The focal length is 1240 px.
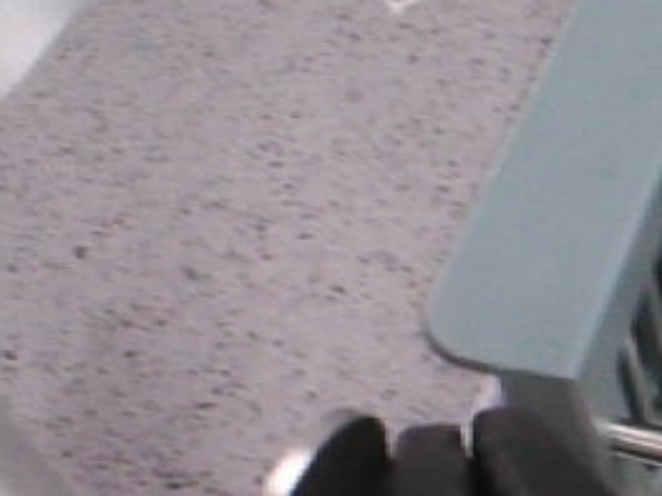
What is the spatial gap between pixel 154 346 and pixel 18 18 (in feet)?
0.373

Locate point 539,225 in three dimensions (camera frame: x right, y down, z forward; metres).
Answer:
(0.043, -0.005, 0.253)

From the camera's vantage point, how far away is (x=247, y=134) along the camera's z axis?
336mm

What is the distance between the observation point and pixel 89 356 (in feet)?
0.957

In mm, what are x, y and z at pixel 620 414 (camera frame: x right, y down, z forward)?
(60, 34, 251)

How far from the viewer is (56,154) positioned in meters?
0.341

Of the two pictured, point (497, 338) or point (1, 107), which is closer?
point (497, 338)

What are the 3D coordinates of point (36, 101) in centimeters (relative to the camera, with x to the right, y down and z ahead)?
(-8.1, -4.1, 35.0)

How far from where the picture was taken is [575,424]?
0.241 m

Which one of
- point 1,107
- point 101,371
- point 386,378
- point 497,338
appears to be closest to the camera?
point 497,338

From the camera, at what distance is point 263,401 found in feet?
0.891

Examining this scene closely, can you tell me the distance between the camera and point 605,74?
274mm

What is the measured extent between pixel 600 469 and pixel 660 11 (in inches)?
4.36

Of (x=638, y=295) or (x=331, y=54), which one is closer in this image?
(x=638, y=295)

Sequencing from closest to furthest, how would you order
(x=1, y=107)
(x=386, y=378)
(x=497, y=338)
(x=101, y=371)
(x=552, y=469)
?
(x=552, y=469) < (x=497, y=338) < (x=386, y=378) < (x=101, y=371) < (x=1, y=107)

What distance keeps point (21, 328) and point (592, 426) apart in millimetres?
142

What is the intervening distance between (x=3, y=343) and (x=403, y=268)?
0.097 metres

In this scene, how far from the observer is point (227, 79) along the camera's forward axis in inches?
13.92

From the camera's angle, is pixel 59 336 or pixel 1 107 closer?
pixel 59 336

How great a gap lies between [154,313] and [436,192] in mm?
75

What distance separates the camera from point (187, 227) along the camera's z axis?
12.44 inches

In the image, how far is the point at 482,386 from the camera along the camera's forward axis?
250 millimetres

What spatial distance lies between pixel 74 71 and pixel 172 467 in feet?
0.458
